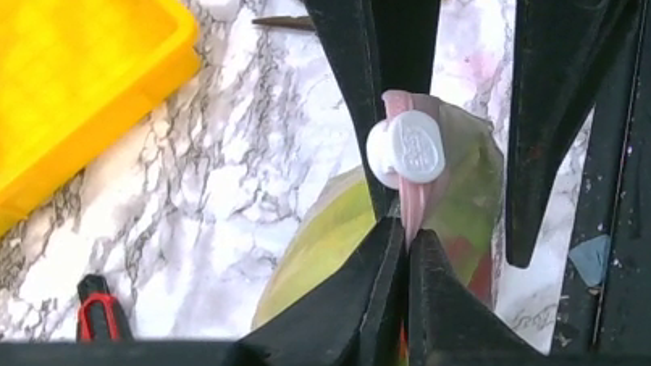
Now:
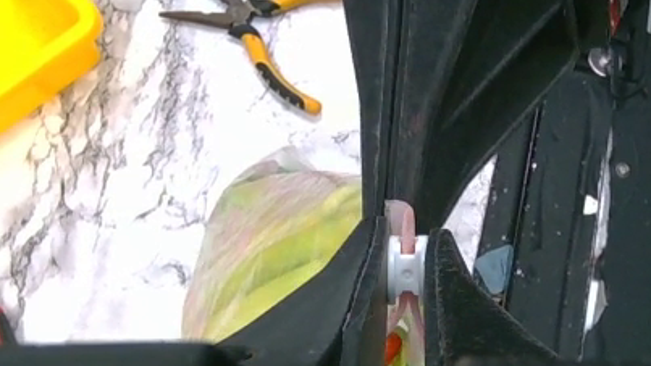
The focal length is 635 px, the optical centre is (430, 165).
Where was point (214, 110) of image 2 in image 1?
[303, 108]
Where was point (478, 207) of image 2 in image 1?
[570, 195]
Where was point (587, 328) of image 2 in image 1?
out of view
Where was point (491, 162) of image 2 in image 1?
[581, 148]
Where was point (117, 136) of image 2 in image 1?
[215, 137]
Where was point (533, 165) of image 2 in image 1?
[629, 150]
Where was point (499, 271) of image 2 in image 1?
[596, 262]
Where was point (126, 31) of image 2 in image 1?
[224, 40]
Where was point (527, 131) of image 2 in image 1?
[622, 115]
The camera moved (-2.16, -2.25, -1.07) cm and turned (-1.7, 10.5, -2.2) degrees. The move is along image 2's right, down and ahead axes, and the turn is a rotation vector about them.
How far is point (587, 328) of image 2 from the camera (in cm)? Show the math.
Match in image 1: out of view, so can't triangulate
Depth by eye ≈ 47.8 cm
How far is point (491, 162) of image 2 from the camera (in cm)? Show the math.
Match in image 1: (581, 148)
Lens distortion: small
Without the rotation = (581, 148) rotated by (1.7, -10.5, 2.2) degrees = (463, 133)
Shift in y = 133 − 162 = -29 px
Pixels from centre = 133 − 165 = -32 px
Depth = (focal length × move down − pixels from centre × move ahead) / shift = (635 × (-2.25) − (-32) × (-1.07)) / (-29) = (-1428.75 − 34.24) / (-29) = -1462.99 / (-29) = 50.4 cm
